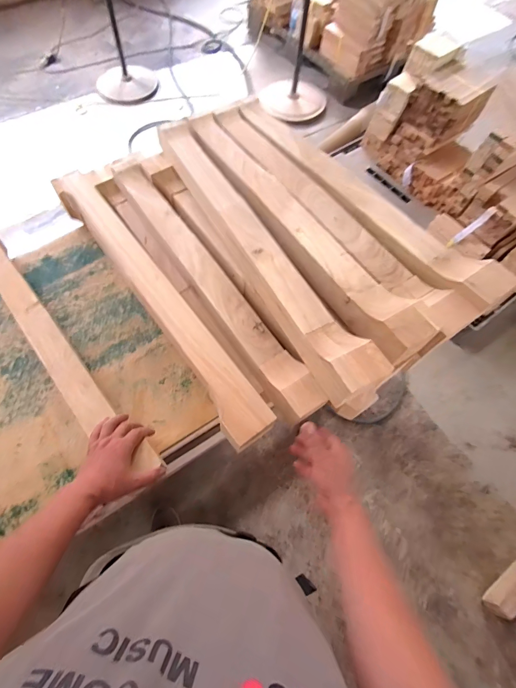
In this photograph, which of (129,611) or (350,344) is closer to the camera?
(129,611)

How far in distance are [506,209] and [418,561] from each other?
1.576 metres

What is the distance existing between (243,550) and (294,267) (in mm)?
453

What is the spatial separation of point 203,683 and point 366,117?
9.232 ft

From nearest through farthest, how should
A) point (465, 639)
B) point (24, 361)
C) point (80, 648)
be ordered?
1. point (80, 648)
2. point (24, 361)
3. point (465, 639)

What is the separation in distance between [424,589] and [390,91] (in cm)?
226.3

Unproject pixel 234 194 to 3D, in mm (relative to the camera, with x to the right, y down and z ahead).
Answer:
(-50, -304, 718)

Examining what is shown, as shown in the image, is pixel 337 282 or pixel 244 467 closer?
pixel 337 282

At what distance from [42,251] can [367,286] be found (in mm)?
788

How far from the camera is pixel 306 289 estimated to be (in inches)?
24.28

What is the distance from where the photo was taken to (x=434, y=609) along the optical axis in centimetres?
131.5

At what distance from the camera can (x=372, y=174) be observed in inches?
82.75

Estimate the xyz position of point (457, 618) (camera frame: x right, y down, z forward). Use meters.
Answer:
(0.726, 1.005, 1.305)

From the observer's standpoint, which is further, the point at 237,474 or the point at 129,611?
the point at 237,474

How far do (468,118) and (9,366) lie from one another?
7.737 ft

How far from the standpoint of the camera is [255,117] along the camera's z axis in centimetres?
82.6

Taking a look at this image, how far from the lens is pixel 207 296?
2.322 ft

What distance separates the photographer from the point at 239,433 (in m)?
0.587

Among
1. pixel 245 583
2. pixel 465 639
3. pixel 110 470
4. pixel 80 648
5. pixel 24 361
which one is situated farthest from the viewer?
pixel 465 639

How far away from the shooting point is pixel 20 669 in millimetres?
196

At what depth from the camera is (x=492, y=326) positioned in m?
1.816

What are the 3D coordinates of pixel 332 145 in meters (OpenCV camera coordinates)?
(0.485, -1.318, 2.408)

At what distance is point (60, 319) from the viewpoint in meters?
0.791
